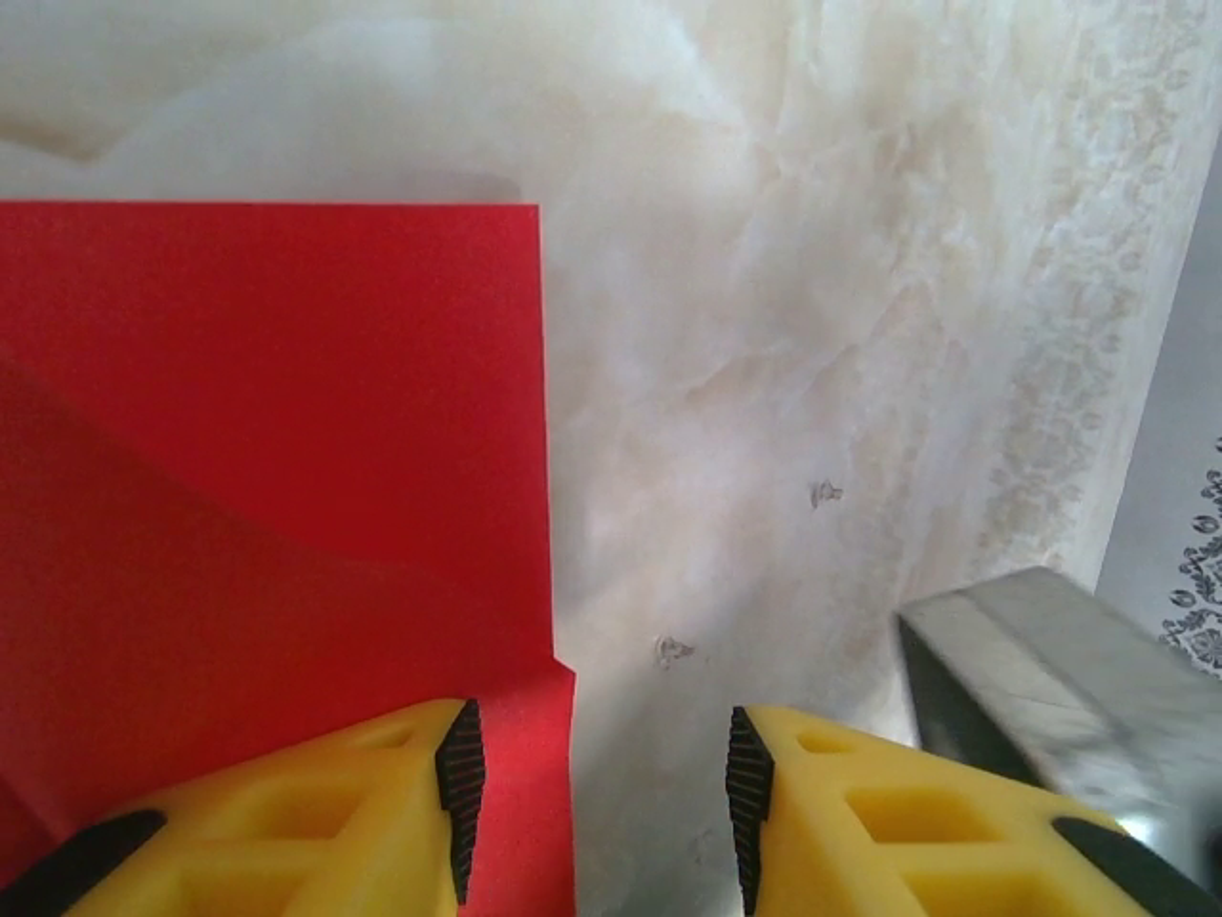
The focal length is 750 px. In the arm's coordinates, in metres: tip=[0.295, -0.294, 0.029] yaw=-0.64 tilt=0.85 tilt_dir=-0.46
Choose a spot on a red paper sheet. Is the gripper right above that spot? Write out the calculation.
Red paper sheet: at (273, 444)
Going straight down, the gripper lands at: (524, 691)
Gap right in the picture ≈ -0.030 m
Gap up in the picture ≈ 0.042 m
Picture right, in the arm's axes = (cos(yaw), sin(yaw)) = (cos(-0.64), sin(-0.64)) = (0.802, -0.597)
Picture up, in the arm's axes = (-sin(yaw), cos(yaw)) = (0.597, 0.802)
Move = gap right × picture right + gap up × picture up = -0.030 × (0.802, -0.597) + 0.042 × (0.597, 0.802) = (0.001, 0.052) m
Goal = tip + move = (0.295, -0.294) + (0.001, 0.052) = (0.296, -0.242) m
Distance to move = √(0.001² + 0.052²) = 0.052 m
Lined up (within 0.02 m)? 0.052 ≥ 0.02, so no
